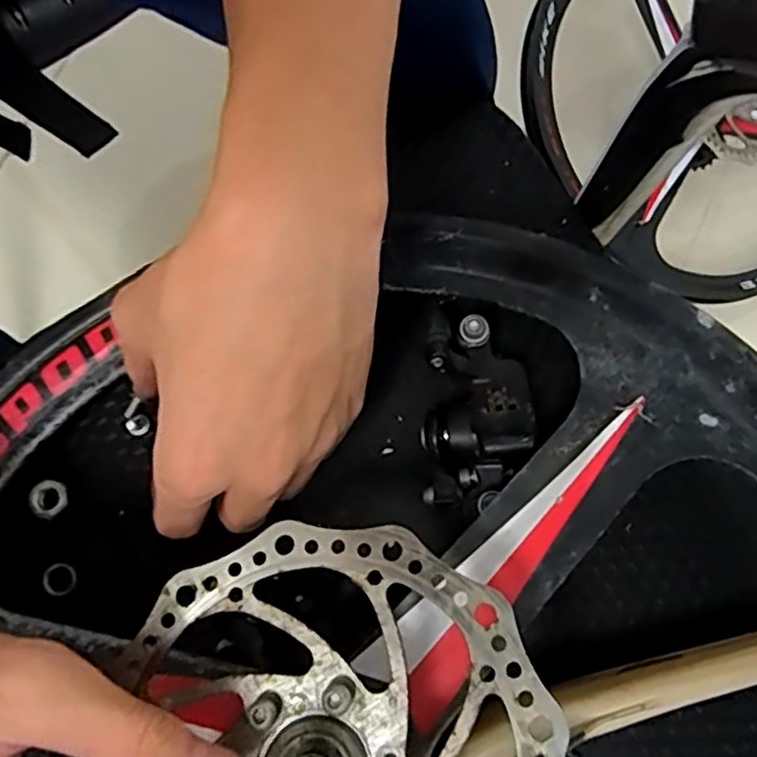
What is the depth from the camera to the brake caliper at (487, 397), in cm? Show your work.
Edge pixels: (471, 312), (456, 506)
Real size parallel to the image plane ≈ 8.2 cm
Apparent size = √((471 − 456)² + (506 − 312)²) = 195 px
Focal length ≈ 690 px
Depth = focal length × real size ÷ apparent size = 690 × 8.2 ÷ 195 = 29.0 cm
